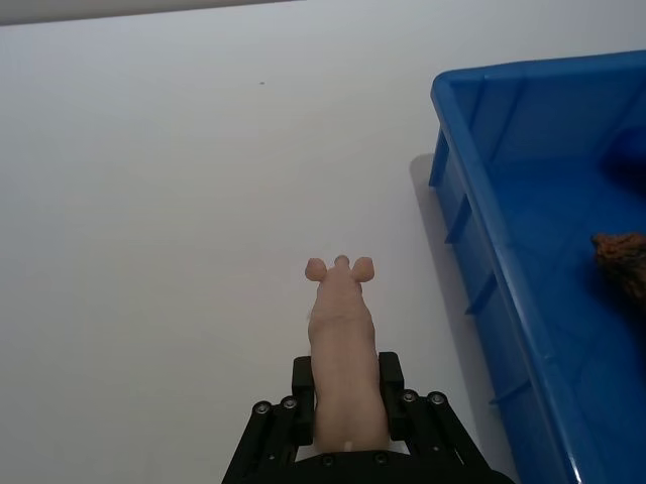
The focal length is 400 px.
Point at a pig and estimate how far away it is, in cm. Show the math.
Pixel: (350, 422)
Endpoints: (311, 355), (376, 351)
Span in pixels = √((376 − 311)² + (355 − 351)²) = 65 px
Actual span ≈ 2.6 cm
Depth = focal length × actual span / span in pixels = 400 × 2.6 / 65 = 16.0 cm
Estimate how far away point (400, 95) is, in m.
0.314
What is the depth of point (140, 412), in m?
0.188
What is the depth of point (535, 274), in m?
0.215
